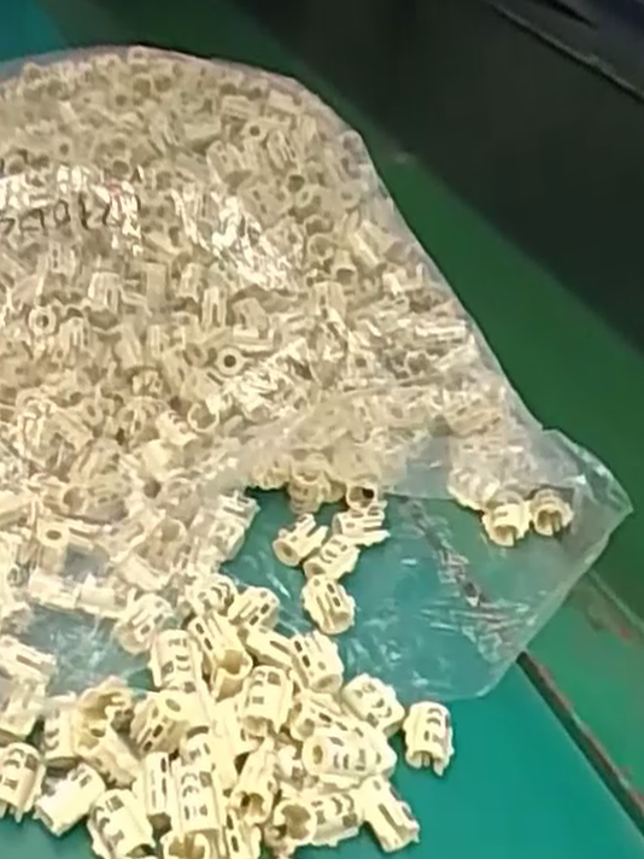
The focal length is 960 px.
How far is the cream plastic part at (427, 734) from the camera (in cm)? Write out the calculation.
Edge pixels: (436, 702), (436, 774)
Physical span ~ 2.7 cm
Span in pixels = 774 - 702 = 72 px
Depth = focal length * physical span / span in pixels = 960 * 2.7 / 72 = 36.0 cm
